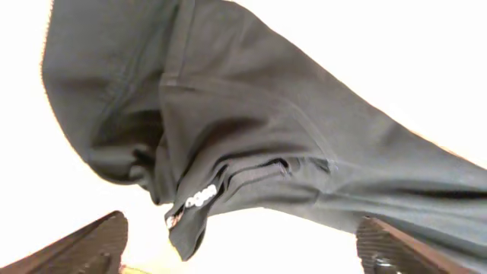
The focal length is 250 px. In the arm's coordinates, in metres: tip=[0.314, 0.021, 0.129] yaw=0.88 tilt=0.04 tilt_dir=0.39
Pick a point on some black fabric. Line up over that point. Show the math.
Black fabric: pixel (246, 107)
Where the gripper would land: (238, 111)
Offset right in the image: about 0.005 m
Offset up in the image: about 0.003 m
Image right, in the arm's axes = (cos(yaw), sin(yaw)) = (cos(0.88), sin(0.88)) = (0.637, 0.771)
Image up, in the arm's axes = (-sin(yaw), cos(yaw)) = (-0.771, 0.637)
Move = offset right * image right + offset up * image up = 0.005 * (0.637, 0.771) + 0.003 * (-0.771, 0.637) = (0.001, 0.006) m
Goal = tip + move = (0.314, 0.021) + (0.001, 0.006) = (0.315, 0.027) m
Distance to move = sqrt(0.001^2 + 0.006^2) = 0.006 m
Lined up to begin with (within 0.02 m)? 0.006 < 0.02, so yes
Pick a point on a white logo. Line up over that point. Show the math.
White logo: pixel (207, 193)
Where the gripper would land: (238, 111)
Offset right in the image: about -0.027 m
Offset up in the image: about -0.063 m
Image right, in the arm's axes = (cos(yaw), sin(yaw)) = (cos(0.88), sin(0.88)) = (0.637, 0.771)
Image up, in the arm's axes = (-sin(yaw), cos(yaw)) = (-0.771, 0.637)
Move = offset right * image right + offset up * image up = -0.027 * (0.637, 0.771) + (-0.063) * (-0.771, 0.637) = (0.031, -0.061) m
Goal = tip + move = (0.314, 0.021) + (0.031, -0.061) = (0.345, -0.040) m
Distance to move = sqrt(0.031^2 + (-0.061)^2) = 0.068 m
Lined up to begin with (within 0.02 m)? 0.068 >= 0.02, so no
